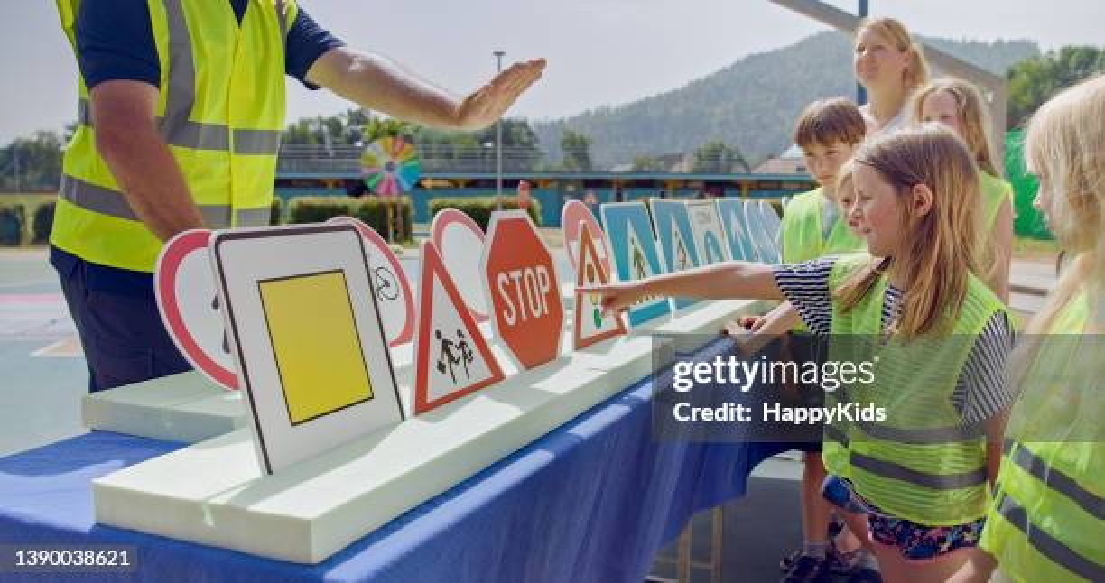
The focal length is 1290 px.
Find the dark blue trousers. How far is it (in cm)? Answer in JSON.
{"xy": [116, 322], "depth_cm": 266.2}
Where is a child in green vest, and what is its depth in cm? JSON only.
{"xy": [992, 188], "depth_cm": 358.4}
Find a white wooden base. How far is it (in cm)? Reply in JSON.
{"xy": [345, 473], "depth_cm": 206.7}
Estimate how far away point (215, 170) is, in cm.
275.6
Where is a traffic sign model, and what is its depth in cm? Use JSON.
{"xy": [304, 338], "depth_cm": 214.9}
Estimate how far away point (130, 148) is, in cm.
249.3
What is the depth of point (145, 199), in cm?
250.1
